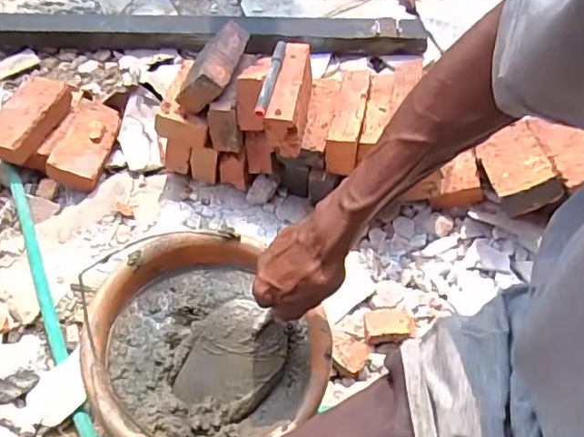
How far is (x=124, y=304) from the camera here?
0.61m

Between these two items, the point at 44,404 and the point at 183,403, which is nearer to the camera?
the point at 183,403

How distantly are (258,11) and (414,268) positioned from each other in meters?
0.74

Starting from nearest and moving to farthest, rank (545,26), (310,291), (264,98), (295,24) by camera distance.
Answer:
(545,26), (310,291), (264,98), (295,24)

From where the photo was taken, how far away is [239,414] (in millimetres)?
585

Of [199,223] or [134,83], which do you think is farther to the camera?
[134,83]

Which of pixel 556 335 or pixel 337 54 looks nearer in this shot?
pixel 556 335

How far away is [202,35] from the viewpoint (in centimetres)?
111.8

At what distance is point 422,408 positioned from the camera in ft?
1.29

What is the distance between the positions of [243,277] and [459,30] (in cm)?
84.0

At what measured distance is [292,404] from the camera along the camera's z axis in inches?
23.04

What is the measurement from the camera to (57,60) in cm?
112.5

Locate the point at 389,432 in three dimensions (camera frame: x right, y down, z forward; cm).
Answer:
(6.3, 14.0, 37.9)

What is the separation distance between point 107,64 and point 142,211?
0.44m

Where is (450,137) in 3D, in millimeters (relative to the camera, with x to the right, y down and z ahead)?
(116, -60, 414)

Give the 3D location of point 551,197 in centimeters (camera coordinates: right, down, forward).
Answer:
(36.3, -3.1, 80.6)

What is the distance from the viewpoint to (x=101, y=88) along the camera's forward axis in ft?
3.48

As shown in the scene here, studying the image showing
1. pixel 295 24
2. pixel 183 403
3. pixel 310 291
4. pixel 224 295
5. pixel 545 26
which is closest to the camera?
pixel 545 26

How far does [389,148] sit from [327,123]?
0.42m

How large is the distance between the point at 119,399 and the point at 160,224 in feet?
1.15

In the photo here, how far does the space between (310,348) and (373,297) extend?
225 mm

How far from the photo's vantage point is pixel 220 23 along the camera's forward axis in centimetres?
114.4

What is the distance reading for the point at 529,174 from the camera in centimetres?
78.5
